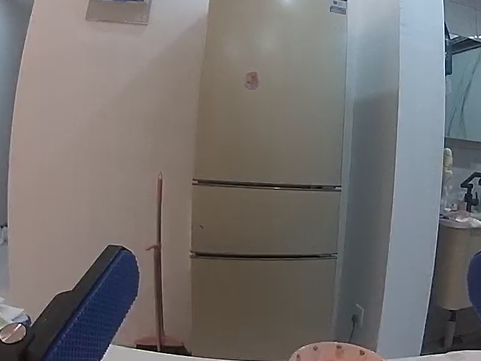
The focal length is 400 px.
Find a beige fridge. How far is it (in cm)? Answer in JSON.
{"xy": [271, 96], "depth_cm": 135.6}
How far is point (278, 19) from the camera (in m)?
1.38
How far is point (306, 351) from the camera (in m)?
0.40
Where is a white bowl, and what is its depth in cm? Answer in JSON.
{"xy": [332, 353], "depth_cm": 41.7}
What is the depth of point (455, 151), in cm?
211.4
